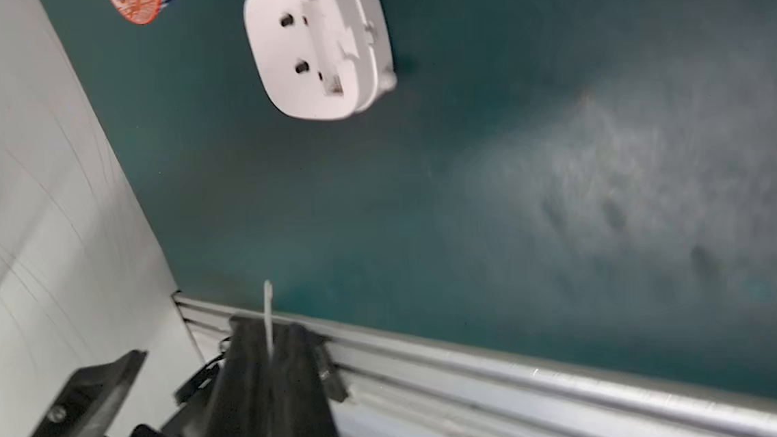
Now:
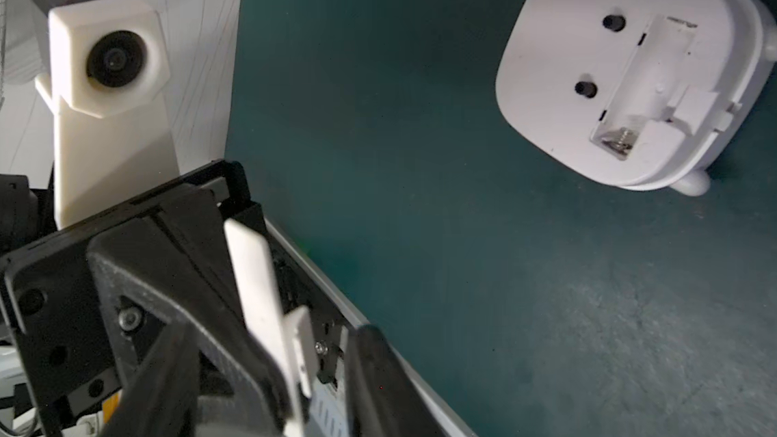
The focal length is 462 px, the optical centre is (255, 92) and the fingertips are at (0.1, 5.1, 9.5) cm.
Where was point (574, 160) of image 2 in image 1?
[327, 113]
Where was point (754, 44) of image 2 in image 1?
out of view
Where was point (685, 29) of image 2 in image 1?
[315, 2]
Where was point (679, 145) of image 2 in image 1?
[356, 68]
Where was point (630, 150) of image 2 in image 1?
[342, 87]
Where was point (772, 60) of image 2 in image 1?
out of view
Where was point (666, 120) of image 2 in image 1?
[344, 58]
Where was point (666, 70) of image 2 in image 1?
[324, 30]
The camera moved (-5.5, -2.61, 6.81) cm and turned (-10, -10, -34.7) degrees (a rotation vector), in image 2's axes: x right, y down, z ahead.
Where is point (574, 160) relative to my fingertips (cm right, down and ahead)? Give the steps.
Same point in image 1: (327, 113)
Lens distortion: small
Without the rotation = (327, 113) rotated by (10, 10, 34.7) degrees = (406, 99)
Disparity in x = 406 - 574 = -168 px
Pixels from centre = 406 - 255 = 151 px
Depth = (focal length × move right - pixels from centre × move ahead) / disparity = (462 × (-5.5) - 151 × 6.81) / (-168) = (-2541 - 1028.31) / (-168) = -3569.31 / (-168) = 21.2 cm
Right of the camera ≈ 14.7 cm
Down from the camera ≈ 2.9 cm
From the fingertips = (right, down, depth) - fingertips = (14.7, 2.9, 21.2) - (0.1, 5.1, 9.5) = (14.6, -2.2, 11.7) cm
Would closing now pinch that exact spot? no
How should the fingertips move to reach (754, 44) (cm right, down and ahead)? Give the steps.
Same point in image 1: out of view, so can't triangulate
Depth ≈ 17.3 cm
Right of the camera ≈ 18.8 cm
Down from the camera ≈ -1.7 cm
From the fingertips = (right, down, depth) - fingertips = (18.8, -1.7, 17.3) - (0.1, 5.1, 9.5) = (18.7, -6.8, 7.8) cm
Would closing now pinch that exact spot? no
